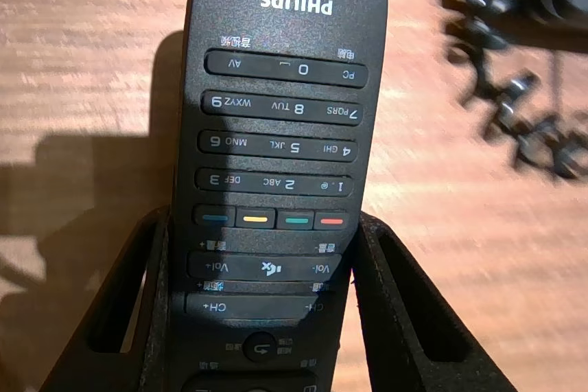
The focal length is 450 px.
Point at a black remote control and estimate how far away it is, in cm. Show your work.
Position in the image: (285, 42)
Endpoints: (171, 217), (355, 232)
Apparent size = sqrt((355 - 171)**2 + (232 - 217)**2) = 185 px
Actual size ~ 3.9 cm
Distance = focal length * actual size / apparent size = 450 * 3.9 / 185 = 9.5 cm
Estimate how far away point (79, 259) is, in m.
0.167
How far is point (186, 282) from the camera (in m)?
0.093
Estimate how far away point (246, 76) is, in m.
0.087
